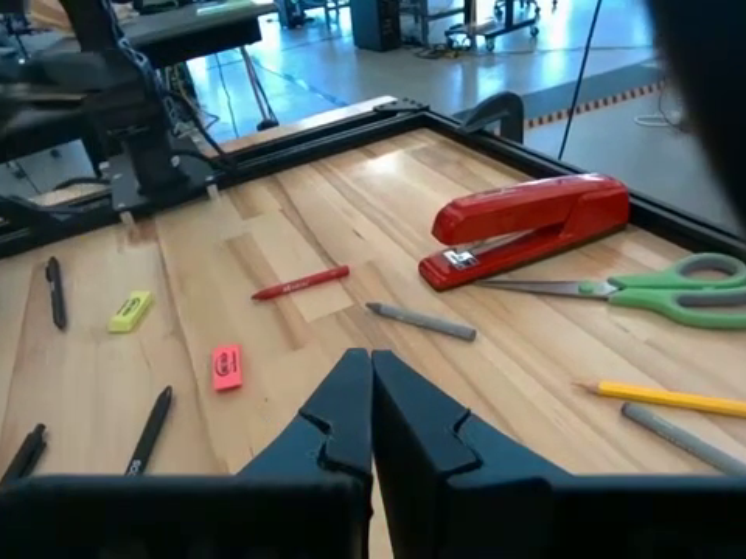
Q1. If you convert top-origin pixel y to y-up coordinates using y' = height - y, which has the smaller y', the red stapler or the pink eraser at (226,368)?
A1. The pink eraser

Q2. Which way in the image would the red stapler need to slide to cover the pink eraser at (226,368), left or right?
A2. Left

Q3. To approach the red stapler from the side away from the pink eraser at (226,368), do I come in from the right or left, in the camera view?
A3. Right

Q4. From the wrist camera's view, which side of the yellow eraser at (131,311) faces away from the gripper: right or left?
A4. Left

